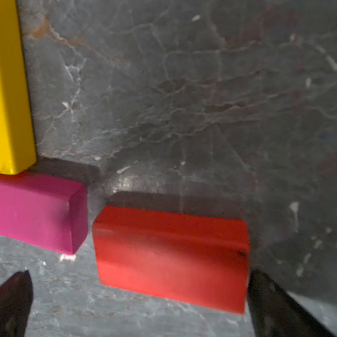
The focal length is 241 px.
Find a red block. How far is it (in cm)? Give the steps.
Pixel: (170, 257)
Endpoints: (94, 251), (248, 268)
Size in the image = sqrt((248 - 94)^2 + (268 - 251)^2) = 155 px
Physical size: about 5.9 cm
Distance = focal length * physical size / size in the image = 241 * 5.9 / 155 = 9.2 cm
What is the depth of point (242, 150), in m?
0.087
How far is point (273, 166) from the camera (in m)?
0.085
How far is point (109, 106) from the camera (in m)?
0.096
